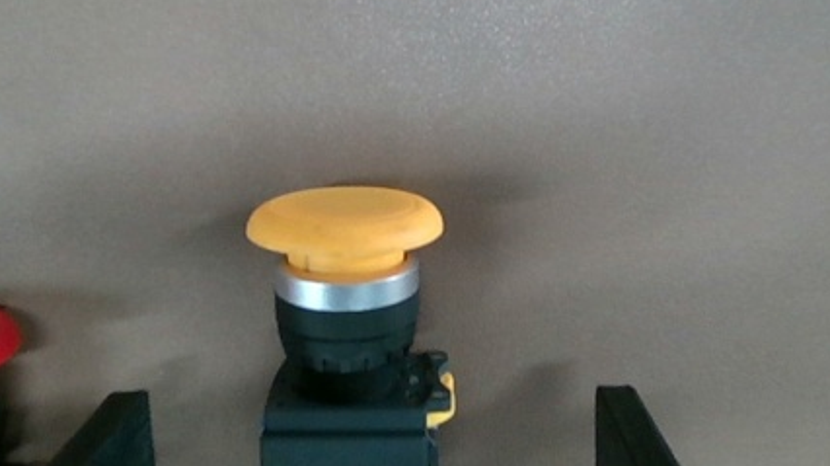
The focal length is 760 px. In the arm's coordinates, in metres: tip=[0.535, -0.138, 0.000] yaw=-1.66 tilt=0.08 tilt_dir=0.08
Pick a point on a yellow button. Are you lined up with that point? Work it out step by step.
Yellow button: pixel (343, 301)
Going straight down, the gripper lands at: (373, 402)
Gap right in the picture ≈ -0.004 m
Gap up in the picture ≈ 0.026 m
Picture right, in the arm's axes = (cos(yaw), sin(yaw)) = (cos(-1.66), sin(-1.66)) = (-0.089, -0.996)
Picture up, in the arm's axes = (-sin(yaw), cos(yaw)) = (0.996, -0.089)
Move = gap right · picture right + gap up · picture up = -0.004 · (-0.089, -0.996) + 0.026 · (0.996, -0.089) = (0.026, 0.002) m
Target = tip + move = (0.535, -0.138) + (0.026, 0.002) = (0.561, -0.136) m
Length of the move = √(0.026² + 0.002²) = 0.026 m
Lined up (within 0.02 m)? 0.026 ≥ 0.02, so no
